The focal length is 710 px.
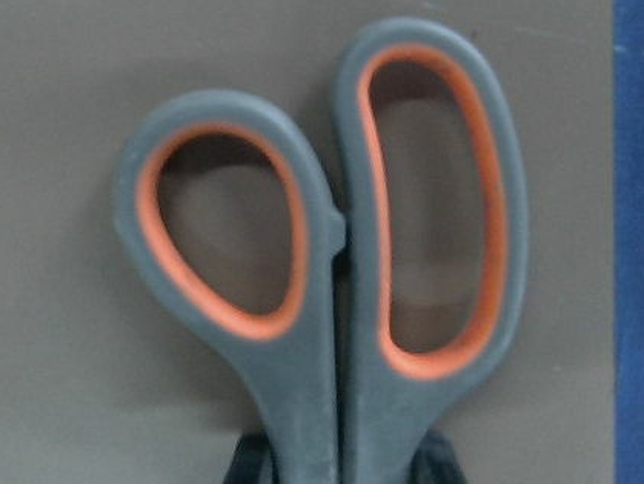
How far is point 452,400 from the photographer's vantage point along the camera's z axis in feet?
0.484

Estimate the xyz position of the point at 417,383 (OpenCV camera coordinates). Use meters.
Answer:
(0.019, 0.028, 0.144)

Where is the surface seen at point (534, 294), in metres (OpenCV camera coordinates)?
(0.045, 0.011, 0.154)

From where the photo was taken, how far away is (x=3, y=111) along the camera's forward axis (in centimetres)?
13.6

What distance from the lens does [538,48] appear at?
0.480 feet

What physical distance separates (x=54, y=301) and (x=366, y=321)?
0.063 meters

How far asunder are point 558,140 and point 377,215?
42mm

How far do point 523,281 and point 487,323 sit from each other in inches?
0.46

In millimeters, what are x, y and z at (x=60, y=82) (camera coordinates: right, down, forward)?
(-51, -31, 137)

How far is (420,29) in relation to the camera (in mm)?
139

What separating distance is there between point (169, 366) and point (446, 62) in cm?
8.4

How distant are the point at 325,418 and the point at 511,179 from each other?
6.2cm

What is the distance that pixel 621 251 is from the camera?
0.155 m

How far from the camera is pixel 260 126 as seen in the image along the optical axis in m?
0.136

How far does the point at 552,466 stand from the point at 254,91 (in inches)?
4.09

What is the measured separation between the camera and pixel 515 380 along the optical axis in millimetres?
157

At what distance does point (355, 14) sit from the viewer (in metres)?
0.141

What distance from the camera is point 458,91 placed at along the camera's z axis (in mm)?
144
